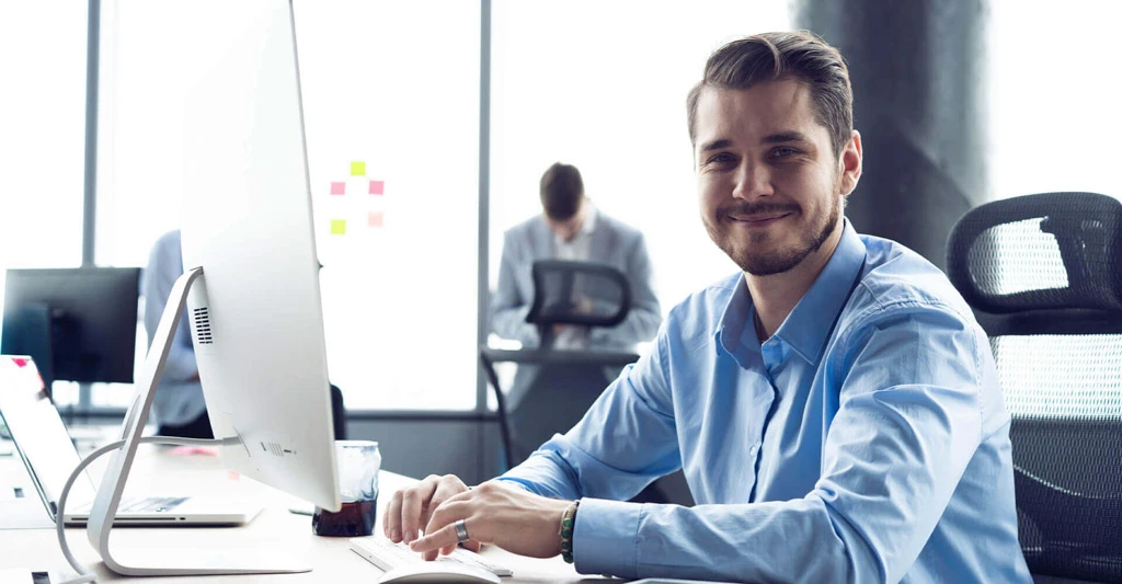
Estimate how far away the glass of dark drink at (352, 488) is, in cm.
126.2
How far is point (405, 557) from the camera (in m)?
1.103
